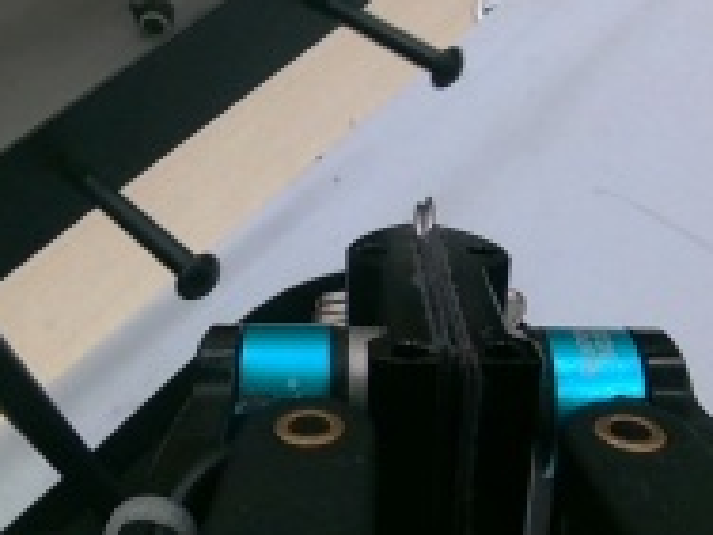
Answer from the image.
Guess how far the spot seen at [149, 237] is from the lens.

Estimated at 0.143m.

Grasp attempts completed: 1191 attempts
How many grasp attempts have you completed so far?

I have completed 1191 grasp attempts.

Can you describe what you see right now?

My black gripper with shiny blue parts is over a pale surface, next to a dark bar with black round-headed pegs sticking out of it.

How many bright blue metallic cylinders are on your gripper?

Two

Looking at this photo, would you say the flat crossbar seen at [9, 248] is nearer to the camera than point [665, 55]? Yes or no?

Yes

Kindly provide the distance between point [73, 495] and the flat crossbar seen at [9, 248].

Around 0.152m, point to point.

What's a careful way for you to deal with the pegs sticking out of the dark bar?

I should approach them slowly and avoid knocking or bending them with my gripper.

